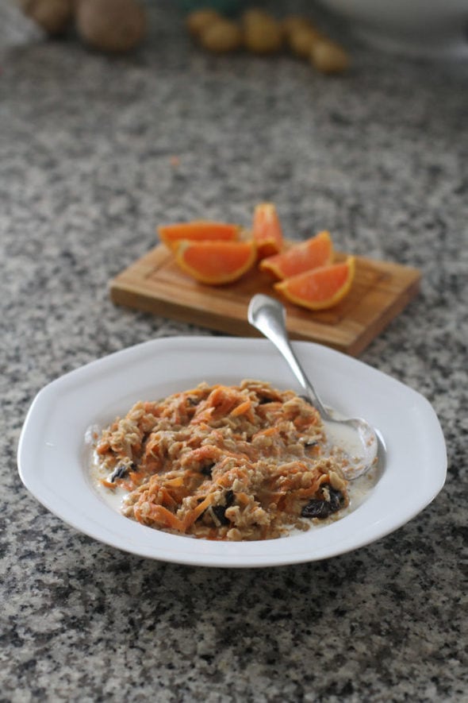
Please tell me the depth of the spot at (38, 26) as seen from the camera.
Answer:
150.2 centimeters
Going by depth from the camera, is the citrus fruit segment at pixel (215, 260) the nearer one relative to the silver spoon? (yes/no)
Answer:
no
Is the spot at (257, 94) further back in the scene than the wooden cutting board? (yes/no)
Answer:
yes
